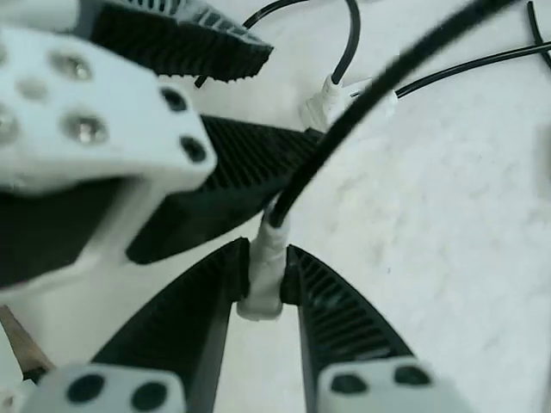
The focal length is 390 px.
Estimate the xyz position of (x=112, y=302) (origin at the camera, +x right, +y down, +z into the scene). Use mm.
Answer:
(-96, 54, 221)

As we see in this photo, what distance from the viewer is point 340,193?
0.777 feet

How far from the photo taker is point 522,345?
0.21 meters

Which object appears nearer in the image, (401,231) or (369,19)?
(401,231)

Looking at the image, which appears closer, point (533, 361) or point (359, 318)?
point (359, 318)

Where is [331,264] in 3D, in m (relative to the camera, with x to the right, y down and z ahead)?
(0.028, 0.034, 0.226)

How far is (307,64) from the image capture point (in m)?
0.26

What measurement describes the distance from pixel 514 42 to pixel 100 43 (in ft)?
0.92

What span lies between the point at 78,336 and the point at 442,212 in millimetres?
220

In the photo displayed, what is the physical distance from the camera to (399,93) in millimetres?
253

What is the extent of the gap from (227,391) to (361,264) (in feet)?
0.33

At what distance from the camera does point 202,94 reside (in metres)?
0.25

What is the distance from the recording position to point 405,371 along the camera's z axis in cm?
7.8

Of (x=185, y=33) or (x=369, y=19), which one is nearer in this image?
(x=185, y=33)

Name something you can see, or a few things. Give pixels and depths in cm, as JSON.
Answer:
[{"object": "loose white plug", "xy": [260, 293], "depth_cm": 12.4}]

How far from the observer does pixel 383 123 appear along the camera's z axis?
0.818ft

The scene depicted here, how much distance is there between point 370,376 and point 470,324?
0.555 ft

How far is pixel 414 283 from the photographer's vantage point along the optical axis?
0.22 m
